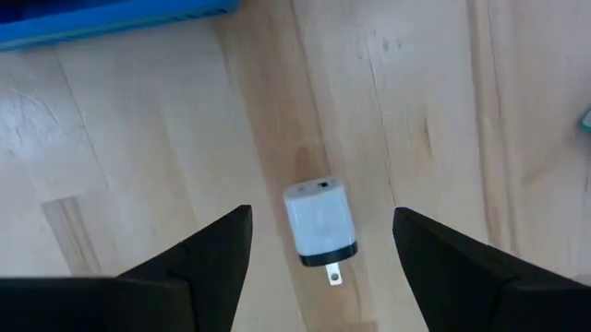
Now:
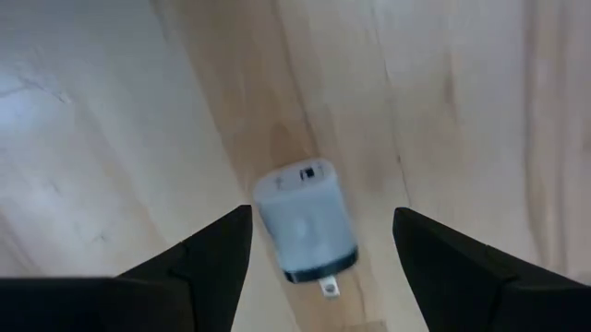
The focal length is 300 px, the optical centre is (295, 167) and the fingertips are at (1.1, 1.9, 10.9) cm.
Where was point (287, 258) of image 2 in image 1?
[303, 244]
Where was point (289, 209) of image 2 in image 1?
[307, 208]
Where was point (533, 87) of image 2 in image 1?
[483, 132]
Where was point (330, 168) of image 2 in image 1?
[339, 182]
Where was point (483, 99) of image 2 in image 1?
[450, 139]
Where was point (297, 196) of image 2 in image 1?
[314, 199]
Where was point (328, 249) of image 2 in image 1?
[334, 240]
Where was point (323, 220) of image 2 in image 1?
[333, 216]
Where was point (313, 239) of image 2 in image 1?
[323, 231]
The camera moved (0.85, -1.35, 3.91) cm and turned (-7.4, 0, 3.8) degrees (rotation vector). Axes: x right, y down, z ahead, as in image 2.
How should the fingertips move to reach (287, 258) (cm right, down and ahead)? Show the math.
Match in image 1: (303, 244)
Lens distortion: small
Without the rotation = (303, 244) rotated by (7.4, 0, -3.8) degrees = (307, 203)
Shift in y = 203 - 258 = -55 px
Pixels from centre = 203 - 167 = 36 px
Depth = (focal length * move down - pixels from centre * move ahead) / shift = (300 * (-1.35) - 36 * 3.91) / (-55) = (-405 - 140.76) / (-55) = -545.76 / (-55) = 9.9 cm
Right of the camera = (x - centre x) * depth / focal length = (287 - 295) * 9.9 / 300 = -0.3 cm
Down from the camera = (y - centre y) * depth / focal length = (258 - 167) * 9.9 / 300 = 3.0 cm
Offset = (right, down, depth) - fingertips = (-0.3, 3.0, 9.9) - (1.1, 1.9, 10.9) = (-1.4, 1.1, -1.0) cm
Would the fingertips close on that exact spot? yes
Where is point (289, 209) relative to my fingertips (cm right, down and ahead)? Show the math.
Match in image 1: (307, 208)
Lens distortion: small
Without the rotation = (307, 208) rotated by (7.4, 0, -3.8) degrees = (308, 168)
Shift in y = 168 - 209 = -41 px
Pixels from centre = 168 - 167 = 1 px
Depth = (focal length * move down - pixels from centre * move ahead) / shift = (300 * (-1.35) - 1 * 3.91) / (-41) = (-405 - 3.91) / (-41) = -408.91 / (-41) = 10.0 cm
Right of the camera = (x - centre x) * depth / focal length = (289 - 295) * 10.0 / 300 = -0.2 cm
Down from the camera = (y - centre y) * depth / focal length = (209 - 167) * 10.0 / 300 = 1.4 cm
Offset = (right, down, depth) - fingertips = (-0.2, 1.4, 10.0) - (1.1, 1.9, 10.9) = (-1.3, -0.5, -0.9) cm
Would the fingertips close on that exact spot? yes
